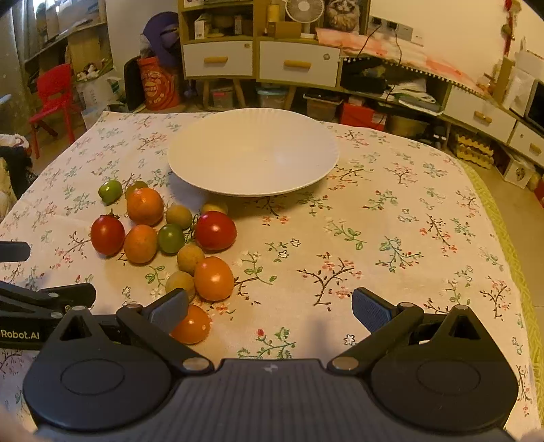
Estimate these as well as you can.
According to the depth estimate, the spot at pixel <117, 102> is 1.24 meters from the camera.
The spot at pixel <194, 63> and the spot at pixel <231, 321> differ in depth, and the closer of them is the spot at pixel <231, 321>.
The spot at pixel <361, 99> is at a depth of 1.03 meters.
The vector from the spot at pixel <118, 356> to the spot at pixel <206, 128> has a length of 0.34 meters.
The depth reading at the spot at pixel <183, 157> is 0.29 meters.
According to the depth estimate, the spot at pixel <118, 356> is 0.05 meters from the camera.
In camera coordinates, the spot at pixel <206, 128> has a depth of 0.34 meters.
